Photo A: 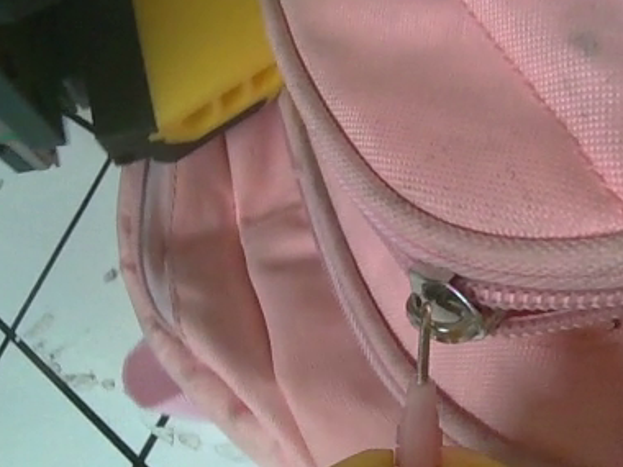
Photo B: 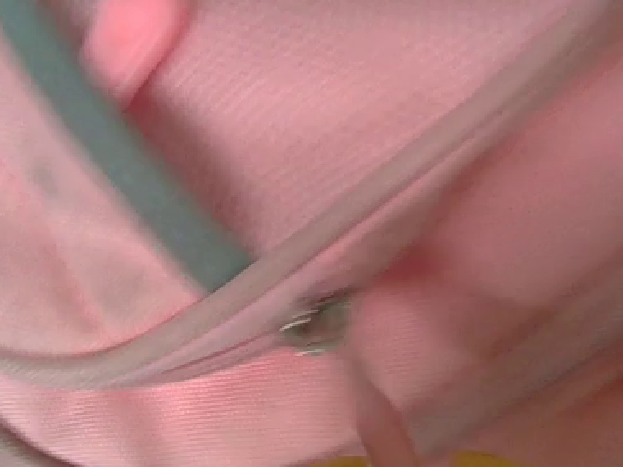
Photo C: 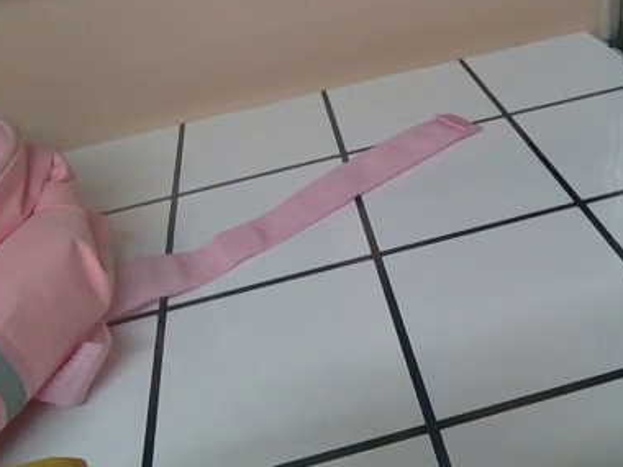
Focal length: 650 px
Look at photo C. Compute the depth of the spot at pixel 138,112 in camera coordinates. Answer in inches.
19.1 inches
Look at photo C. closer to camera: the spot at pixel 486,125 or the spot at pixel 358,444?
the spot at pixel 358,444
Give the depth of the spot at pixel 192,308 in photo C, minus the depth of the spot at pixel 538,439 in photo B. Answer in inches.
7.5 inches
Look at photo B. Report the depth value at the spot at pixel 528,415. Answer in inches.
4.3 inches
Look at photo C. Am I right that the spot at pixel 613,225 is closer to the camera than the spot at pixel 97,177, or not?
yes
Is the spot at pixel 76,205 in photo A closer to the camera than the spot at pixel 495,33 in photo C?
yes
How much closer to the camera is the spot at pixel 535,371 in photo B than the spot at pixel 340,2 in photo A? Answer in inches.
0.9 inches
